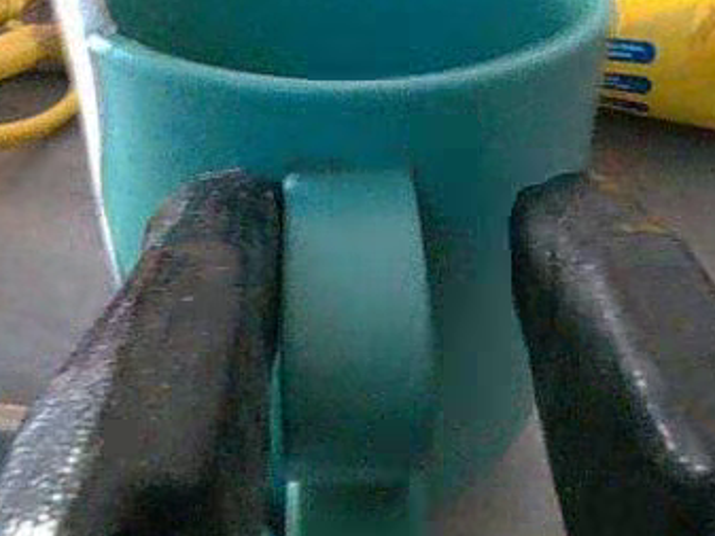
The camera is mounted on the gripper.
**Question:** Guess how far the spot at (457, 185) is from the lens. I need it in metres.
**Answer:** It's roughly 0.103 m from the lens.

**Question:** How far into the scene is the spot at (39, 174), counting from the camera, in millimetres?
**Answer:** I'd estimate 260 mm.

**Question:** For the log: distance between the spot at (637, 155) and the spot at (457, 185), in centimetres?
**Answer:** ~17.0 cm

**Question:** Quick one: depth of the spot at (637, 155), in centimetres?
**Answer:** About 25.5 cm.

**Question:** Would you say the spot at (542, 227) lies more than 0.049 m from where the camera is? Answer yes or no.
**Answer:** Yes.

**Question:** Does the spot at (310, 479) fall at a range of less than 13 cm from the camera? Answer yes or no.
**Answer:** Yes.

